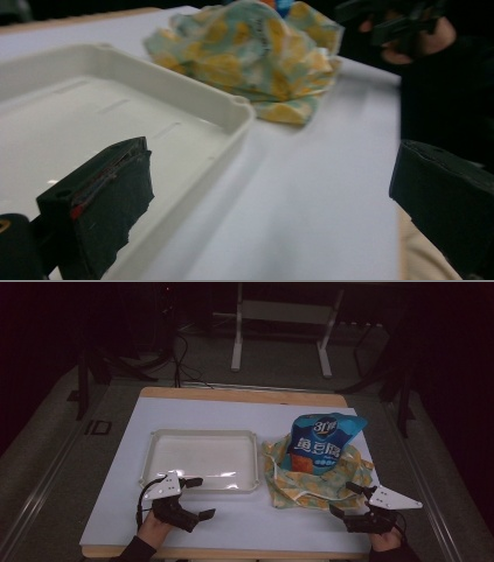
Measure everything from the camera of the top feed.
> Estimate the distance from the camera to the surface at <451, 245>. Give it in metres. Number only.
0.071
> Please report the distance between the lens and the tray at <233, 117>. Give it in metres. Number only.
0.235
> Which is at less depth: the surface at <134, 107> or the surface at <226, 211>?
surface at <226, 211>
